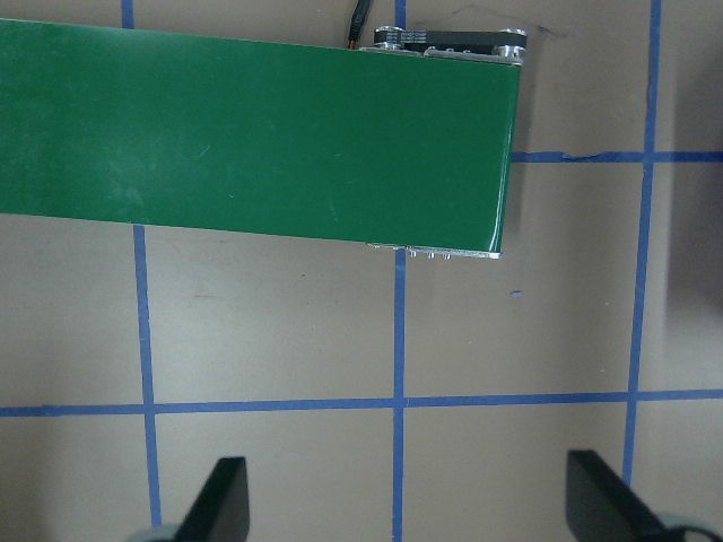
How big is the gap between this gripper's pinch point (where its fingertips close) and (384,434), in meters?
0.382

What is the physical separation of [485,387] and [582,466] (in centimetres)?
40.1

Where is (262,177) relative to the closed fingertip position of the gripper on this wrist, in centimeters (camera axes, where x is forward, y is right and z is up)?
(25.9, -9.6, 13.2)

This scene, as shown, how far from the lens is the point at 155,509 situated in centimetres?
52.6

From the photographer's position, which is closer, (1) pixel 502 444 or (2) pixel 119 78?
(2) pixel 119 78

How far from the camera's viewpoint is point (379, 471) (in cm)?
53.1

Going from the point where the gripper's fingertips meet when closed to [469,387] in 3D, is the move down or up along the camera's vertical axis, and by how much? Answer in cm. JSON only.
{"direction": "down", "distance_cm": 6.1}

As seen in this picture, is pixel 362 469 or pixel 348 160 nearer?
pixel 348 160

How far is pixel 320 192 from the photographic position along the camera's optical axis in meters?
0.422

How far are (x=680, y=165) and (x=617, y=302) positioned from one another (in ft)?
0.475

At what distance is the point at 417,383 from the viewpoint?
0.520 m

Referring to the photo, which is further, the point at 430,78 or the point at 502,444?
the point at 502,444

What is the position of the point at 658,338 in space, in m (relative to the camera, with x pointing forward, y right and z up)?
(0.526, 0.292, -0.071)

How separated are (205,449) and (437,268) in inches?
11.54

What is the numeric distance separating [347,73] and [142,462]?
418mm

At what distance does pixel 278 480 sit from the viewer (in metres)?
0.527

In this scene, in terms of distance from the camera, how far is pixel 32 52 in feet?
1.319

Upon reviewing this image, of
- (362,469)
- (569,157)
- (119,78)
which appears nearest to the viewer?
(119,78)

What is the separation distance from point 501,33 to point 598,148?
0.523 feet

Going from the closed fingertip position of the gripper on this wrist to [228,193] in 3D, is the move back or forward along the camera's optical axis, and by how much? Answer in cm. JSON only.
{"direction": "forward", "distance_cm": 25.9}

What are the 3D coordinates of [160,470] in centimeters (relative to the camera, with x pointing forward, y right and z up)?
(52.0, -20.7, -20.3)

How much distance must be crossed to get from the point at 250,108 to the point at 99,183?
5.27 inches

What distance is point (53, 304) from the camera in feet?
1.615

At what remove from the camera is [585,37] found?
1.584 ft

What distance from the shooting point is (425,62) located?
0.411m

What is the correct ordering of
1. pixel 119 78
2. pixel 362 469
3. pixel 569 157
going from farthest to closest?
pixel 362 469, pixel 569 157, pixel 119 78

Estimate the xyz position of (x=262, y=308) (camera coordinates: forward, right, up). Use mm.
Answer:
(503, -102, -40)
